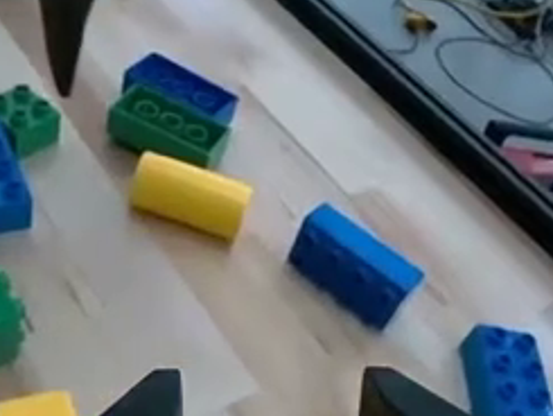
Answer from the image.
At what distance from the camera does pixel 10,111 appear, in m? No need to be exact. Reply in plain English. The depth is 0.39 m.
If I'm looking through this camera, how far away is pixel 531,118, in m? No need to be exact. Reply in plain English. Depth: 2.59 m.
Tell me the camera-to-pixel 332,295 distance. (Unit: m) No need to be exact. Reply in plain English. Around 0.39 m.
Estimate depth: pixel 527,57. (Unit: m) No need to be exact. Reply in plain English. 2.92 m or so.
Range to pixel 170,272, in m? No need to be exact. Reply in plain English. It's about 0.37 m away.
